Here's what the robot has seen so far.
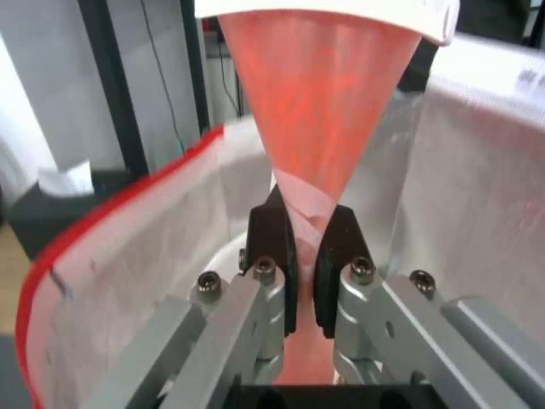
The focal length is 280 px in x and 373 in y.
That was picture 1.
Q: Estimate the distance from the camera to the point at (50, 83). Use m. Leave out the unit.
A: 0.585
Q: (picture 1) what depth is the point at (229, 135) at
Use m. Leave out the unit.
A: 0.246
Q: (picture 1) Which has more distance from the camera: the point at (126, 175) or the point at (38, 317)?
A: point at (126, 175)
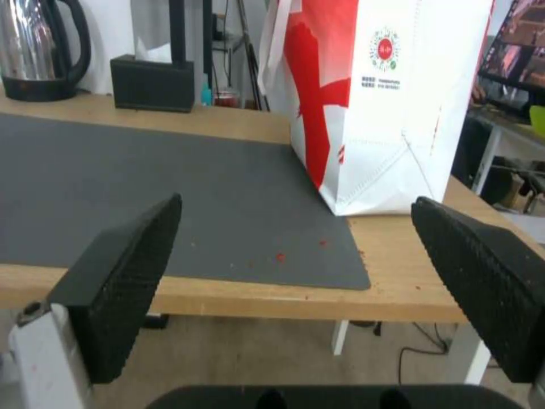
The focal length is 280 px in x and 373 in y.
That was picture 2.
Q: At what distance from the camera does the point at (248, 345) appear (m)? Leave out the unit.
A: 1.238
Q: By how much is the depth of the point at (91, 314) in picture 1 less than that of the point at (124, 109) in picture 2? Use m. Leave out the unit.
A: 0.563
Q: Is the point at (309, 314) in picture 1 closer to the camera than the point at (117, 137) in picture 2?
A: yes
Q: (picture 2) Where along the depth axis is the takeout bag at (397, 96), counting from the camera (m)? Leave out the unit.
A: 0.393
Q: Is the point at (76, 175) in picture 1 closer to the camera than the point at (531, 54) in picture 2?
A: yes
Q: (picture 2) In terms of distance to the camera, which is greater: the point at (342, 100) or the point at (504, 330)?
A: point at (342, 100)
